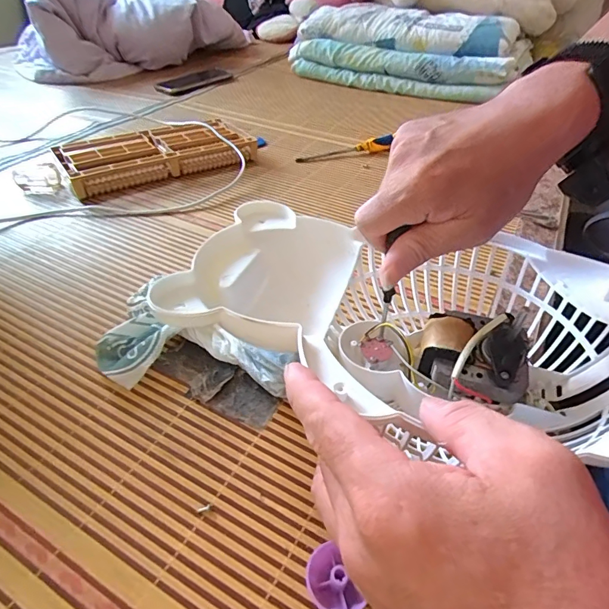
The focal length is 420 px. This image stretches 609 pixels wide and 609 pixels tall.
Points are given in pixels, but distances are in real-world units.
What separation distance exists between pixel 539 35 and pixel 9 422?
3.977ft

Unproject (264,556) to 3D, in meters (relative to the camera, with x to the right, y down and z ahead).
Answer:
(-0.023, 0.147, 0.246)

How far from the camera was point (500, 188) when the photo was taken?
10.17 inches

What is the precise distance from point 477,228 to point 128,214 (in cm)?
41.6

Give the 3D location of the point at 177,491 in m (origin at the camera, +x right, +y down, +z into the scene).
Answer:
(-0.082, 0.120, 0.272)

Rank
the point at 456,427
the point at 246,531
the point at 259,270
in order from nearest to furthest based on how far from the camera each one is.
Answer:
the point at 456,427, the point at 246,531, the point at 259,270

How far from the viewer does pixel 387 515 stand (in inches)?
5.34

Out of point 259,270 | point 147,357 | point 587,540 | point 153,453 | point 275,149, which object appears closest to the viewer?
point 587,540

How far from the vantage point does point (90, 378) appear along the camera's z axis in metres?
0.334

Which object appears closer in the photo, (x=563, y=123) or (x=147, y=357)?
(x=563, y=123)

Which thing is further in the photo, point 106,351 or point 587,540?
point 106,351

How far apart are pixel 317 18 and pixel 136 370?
0.970 m

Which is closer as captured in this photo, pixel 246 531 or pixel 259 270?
pixel 246 531

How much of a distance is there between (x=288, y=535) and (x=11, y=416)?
220mm

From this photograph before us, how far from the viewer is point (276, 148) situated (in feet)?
2.294

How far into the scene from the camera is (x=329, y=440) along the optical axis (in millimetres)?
169

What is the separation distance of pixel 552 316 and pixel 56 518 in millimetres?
378

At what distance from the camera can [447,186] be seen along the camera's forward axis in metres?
0.253

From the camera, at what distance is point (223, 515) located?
0.262 metres

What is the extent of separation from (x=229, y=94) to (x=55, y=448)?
0.806 meters

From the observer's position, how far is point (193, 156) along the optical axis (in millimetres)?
599

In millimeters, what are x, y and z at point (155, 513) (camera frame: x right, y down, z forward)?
(-93, 131, 262)

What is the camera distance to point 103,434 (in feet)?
0.989
